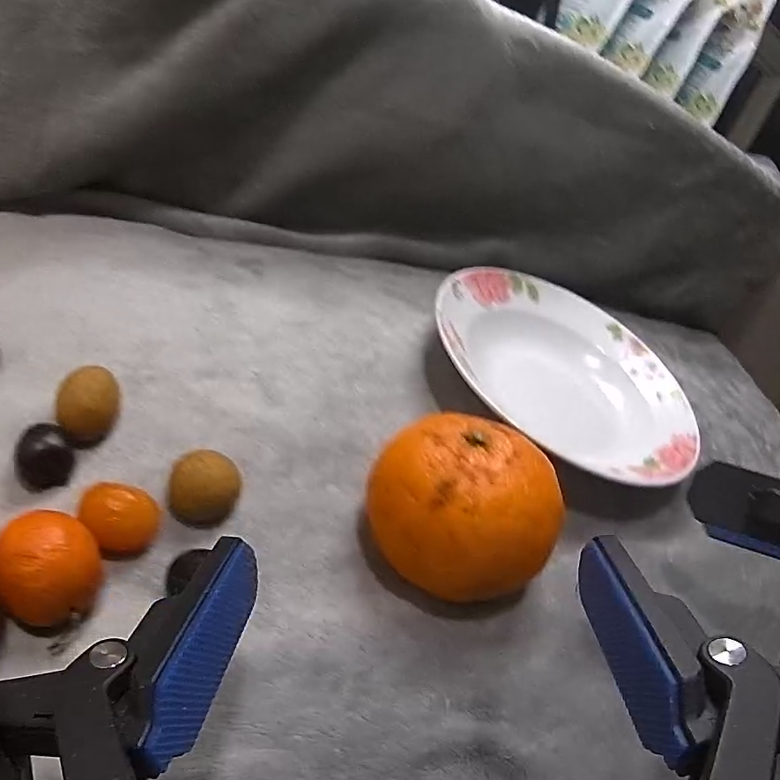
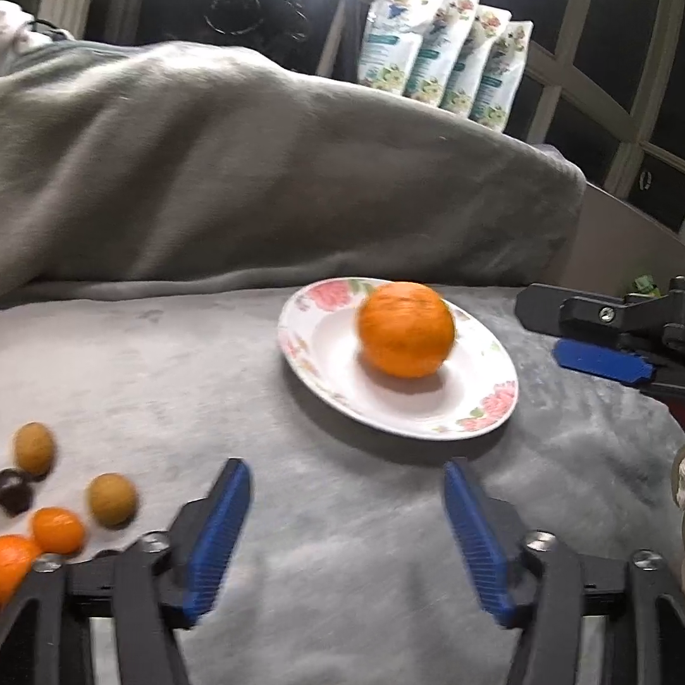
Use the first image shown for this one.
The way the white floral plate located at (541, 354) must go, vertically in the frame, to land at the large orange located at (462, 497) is down.
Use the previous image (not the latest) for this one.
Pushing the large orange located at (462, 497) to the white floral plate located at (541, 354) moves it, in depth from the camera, farther
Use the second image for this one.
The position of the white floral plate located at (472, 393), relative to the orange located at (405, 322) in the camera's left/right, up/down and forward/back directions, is 55 millimetres right, 49 millimetres down and 26 millimetres forward.
